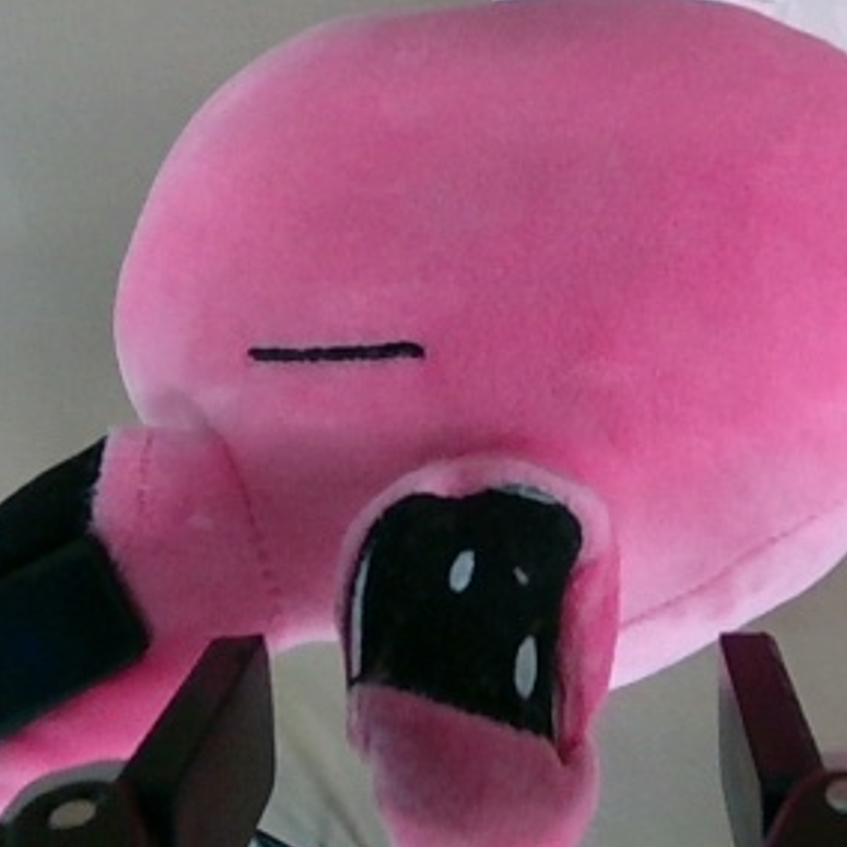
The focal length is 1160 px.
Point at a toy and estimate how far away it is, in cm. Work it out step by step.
Position in the image: (550, 317)
Edge pixels: (116, 322), (807, 585)
Span in the image = √((807 − 116)² + (585 − 322)²) = 739 px
Physical span ≈ 12.5 cm
Distance = focal length × physical span ÷ span in the image = 1160 × 12.5 ÷ 739 = 19.6 cm
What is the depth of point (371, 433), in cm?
18.6
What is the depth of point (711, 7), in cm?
20.8
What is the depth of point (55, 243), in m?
0.791
